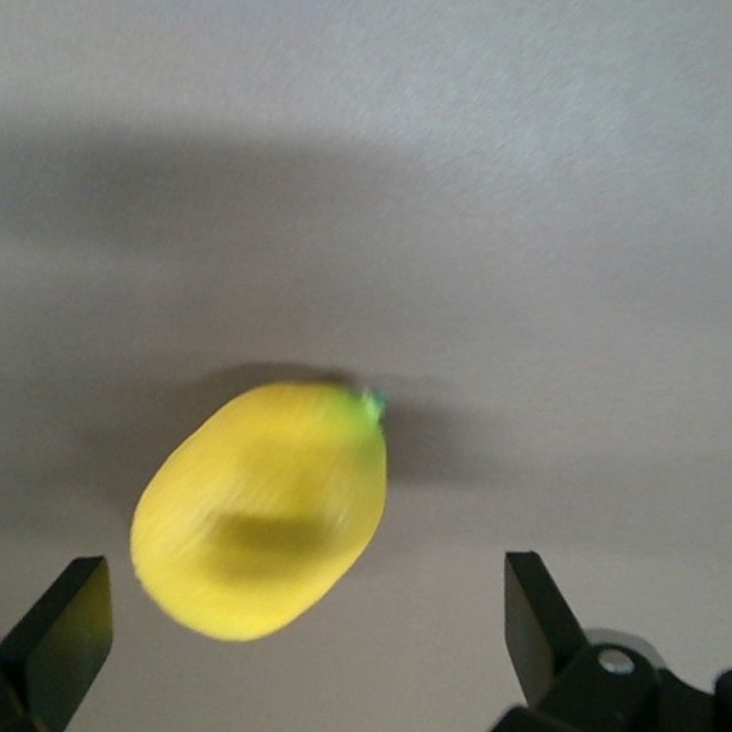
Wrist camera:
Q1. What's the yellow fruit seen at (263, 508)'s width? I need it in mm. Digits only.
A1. 56

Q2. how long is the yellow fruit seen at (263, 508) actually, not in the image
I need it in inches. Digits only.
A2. 3.3

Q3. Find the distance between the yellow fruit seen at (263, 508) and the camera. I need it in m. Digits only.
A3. 0.169

